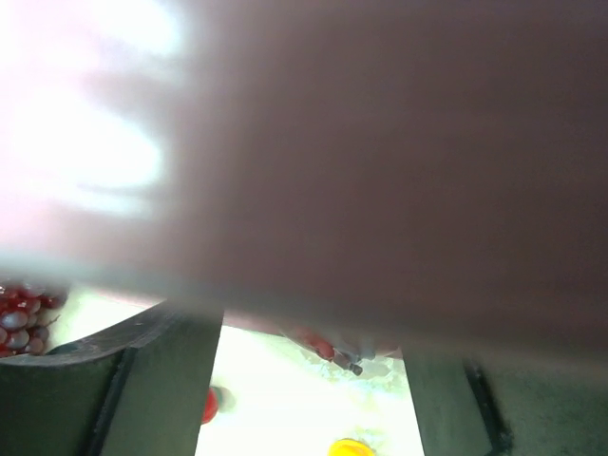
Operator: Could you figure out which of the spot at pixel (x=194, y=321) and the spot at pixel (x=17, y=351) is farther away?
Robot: Farther: the spot at pixel (x=17, y=351)
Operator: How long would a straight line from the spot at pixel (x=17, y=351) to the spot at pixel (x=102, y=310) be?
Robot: It's about 76 mm.
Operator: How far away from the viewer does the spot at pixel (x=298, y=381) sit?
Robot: The depth is 340 mm.
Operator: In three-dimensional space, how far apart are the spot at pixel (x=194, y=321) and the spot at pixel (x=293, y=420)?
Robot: They're about 259 mm apart.
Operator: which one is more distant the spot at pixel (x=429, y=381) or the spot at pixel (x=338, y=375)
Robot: The spot at pixel (x=338, y=375) is further.
